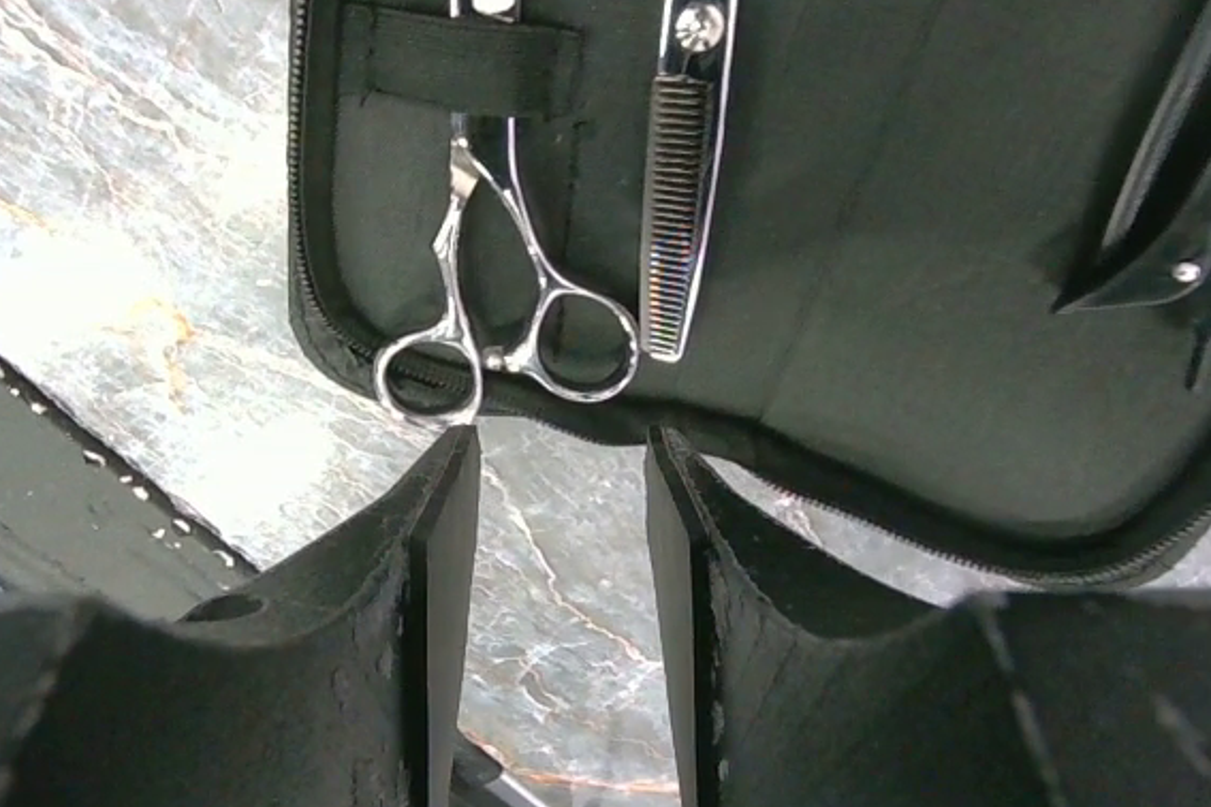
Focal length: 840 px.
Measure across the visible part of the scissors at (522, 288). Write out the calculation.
True size ≈ 4.3 cm
Edges: (439, 263), (635, 323)
Apparent size = sqrt((635 - 439)^2 + (323 - 263)^2) = 205 px
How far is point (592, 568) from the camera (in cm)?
23.7
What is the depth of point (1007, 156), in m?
0.155
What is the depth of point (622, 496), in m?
0.220
